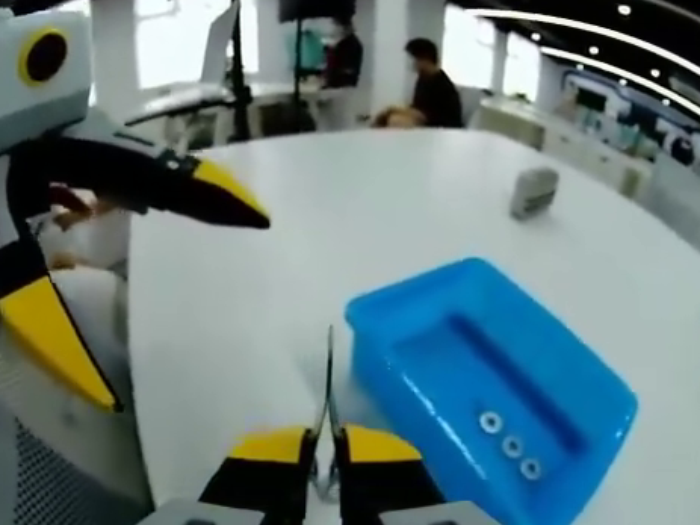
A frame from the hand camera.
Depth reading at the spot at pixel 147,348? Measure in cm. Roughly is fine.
20cm
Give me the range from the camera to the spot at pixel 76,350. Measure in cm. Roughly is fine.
6cm
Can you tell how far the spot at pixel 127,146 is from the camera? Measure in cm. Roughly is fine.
12cm
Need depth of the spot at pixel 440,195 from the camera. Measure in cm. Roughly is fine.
47cm
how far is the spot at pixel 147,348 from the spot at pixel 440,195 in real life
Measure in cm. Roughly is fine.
43cm
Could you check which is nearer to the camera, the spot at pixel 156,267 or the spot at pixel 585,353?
the spot at pixel 585,353
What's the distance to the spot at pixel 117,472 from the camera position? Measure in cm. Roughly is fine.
13cm
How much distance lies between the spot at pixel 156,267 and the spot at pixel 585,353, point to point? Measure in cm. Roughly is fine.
37cm
